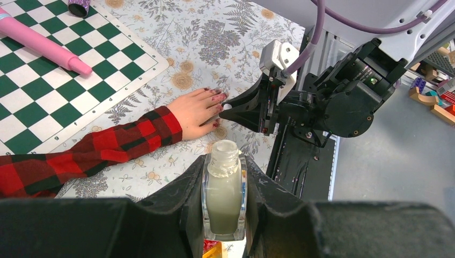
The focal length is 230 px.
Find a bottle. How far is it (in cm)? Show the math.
Location: (225, 172)
Edges: (224, 140), (224, 240)
Span in the image = 240 − 140 = 100 px
Real span ≈ 5.0 cm
Depth = focal length × real span ÷ span in the image = 230 × 5.0 ÷ 100 = 11.5 cm
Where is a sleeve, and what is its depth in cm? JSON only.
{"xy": [35, 174], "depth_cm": 31.0}
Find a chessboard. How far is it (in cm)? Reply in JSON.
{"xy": [52, 99], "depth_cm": 41.1}
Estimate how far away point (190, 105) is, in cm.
43.5
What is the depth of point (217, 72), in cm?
53.8
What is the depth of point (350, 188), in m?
0.496
